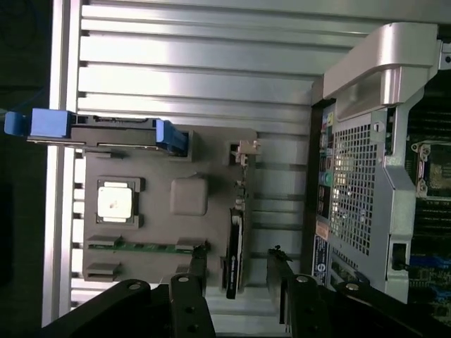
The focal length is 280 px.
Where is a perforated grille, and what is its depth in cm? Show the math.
Location: (354, 162)
Edges: (351, 245), (356, 127)
Apparent span = sqrt((356 - 351)^2 + (245 - 127)^2) = 118 px
Physical span ≈ 11.2 cm
Depth = focal length * physical span / apparent span = 280 * 11.2 / 118 = 26.6 cm
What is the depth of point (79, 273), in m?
0.37
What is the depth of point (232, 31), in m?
0.36
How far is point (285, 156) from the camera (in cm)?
36.5
